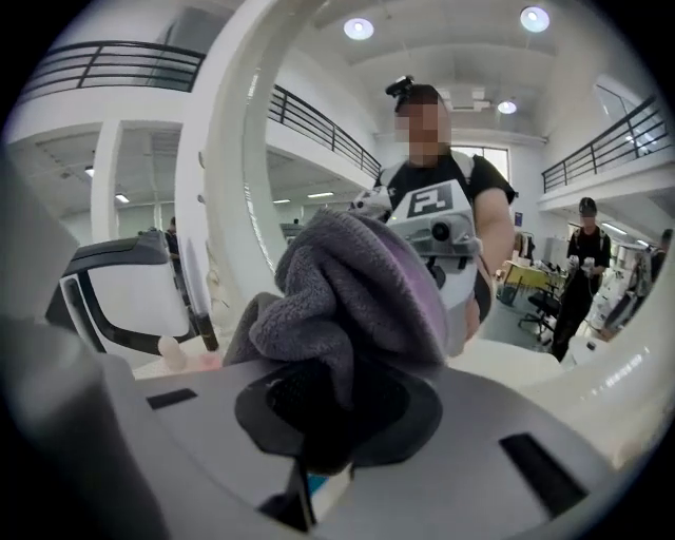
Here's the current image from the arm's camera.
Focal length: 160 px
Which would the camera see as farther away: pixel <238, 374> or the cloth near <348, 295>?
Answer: The farther one is the cloth near <348, 295>.
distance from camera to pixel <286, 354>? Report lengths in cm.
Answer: Depth: 7 centimeters.
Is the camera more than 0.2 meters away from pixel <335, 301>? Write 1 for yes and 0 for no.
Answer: 0
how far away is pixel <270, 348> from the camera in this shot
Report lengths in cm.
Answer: 7 centimeters.
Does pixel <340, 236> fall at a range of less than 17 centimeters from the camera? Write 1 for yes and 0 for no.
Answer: 1
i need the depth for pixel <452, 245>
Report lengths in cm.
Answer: About 12 centimeters from the camera.
